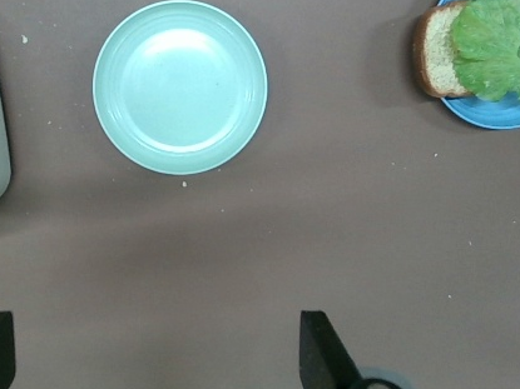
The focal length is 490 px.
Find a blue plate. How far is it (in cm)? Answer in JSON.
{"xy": [181, 70], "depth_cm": 56.6}
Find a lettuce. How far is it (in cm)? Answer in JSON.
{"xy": [493, 63], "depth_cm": 52.9}
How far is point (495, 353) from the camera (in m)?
0.646
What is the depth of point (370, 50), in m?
0.576
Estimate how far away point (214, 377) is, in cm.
64.1
